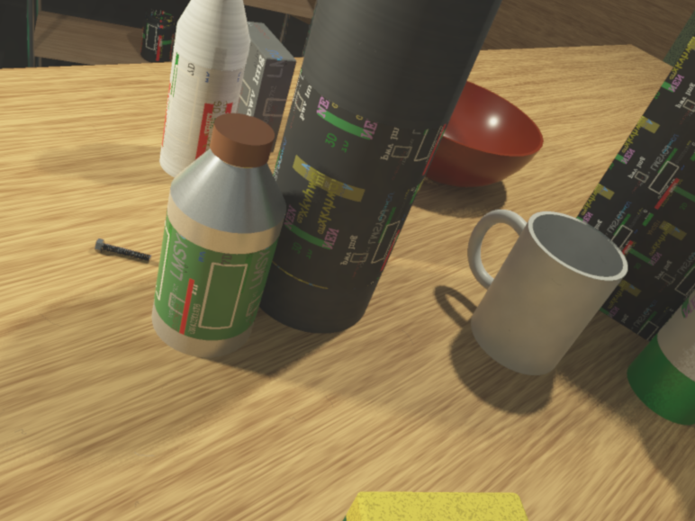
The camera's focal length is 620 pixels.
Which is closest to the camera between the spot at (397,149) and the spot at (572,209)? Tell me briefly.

It's the spot at (397,149).

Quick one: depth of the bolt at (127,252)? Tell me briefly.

407 mm, roughly.

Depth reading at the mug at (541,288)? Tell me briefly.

The camera is 398 mm from the mug at (541,288).

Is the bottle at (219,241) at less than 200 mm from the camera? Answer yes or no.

no

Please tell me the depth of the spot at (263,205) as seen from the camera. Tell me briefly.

316 mm or so.

